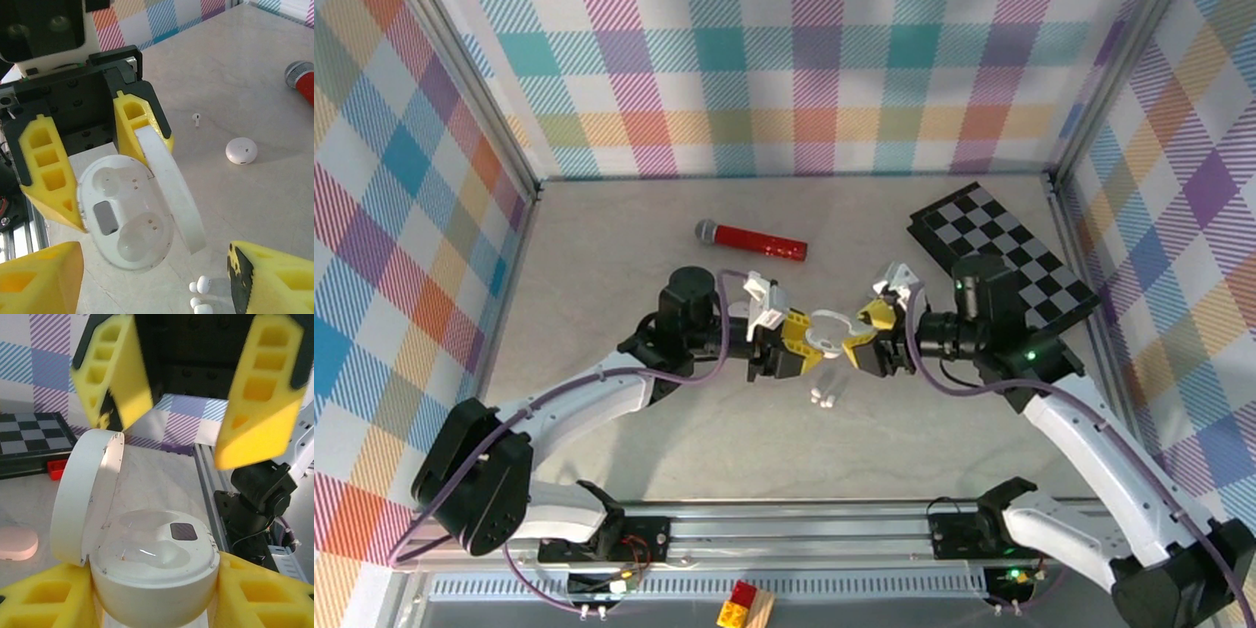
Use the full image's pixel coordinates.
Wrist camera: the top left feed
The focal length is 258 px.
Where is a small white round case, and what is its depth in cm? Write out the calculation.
Location: (241, 151)
Opposite edges: (225, 150), (257, 150)
Span in the image = 257 − 225 = 32 px
Real span ≈ 4.9 cm
Depth = focal length × real span ÷ span in the image = 258 × 4.9 ÷ 32 = 39.5 cm
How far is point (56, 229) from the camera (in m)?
0.422
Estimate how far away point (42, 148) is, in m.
0.131
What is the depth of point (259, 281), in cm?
6.7
